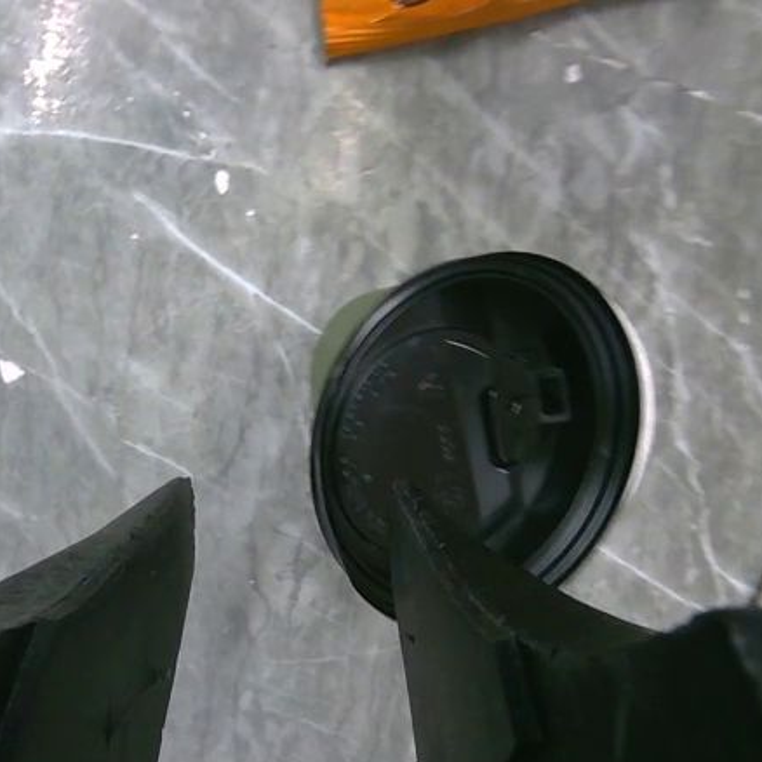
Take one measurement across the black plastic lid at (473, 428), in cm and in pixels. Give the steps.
Physical span ≈ 8.4 cm
Endpoints: (312, 462), (639, 394)
Span in pixels = sqrt((639 - 312)^2 + (462 - 394)^2) = 334 px
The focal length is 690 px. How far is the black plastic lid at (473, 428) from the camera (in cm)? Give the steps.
Depth = focal length * physical span / span in pixels = 690 * 8.4 / 334 = 17.4 cm
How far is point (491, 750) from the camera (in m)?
0.062
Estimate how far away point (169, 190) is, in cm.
25.1
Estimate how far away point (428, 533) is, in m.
0.111
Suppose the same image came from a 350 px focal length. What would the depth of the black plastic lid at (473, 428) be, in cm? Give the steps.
Depth = focal length * physical span / span in pixels = 350 * 8.4 / 334 = 8.8 cm
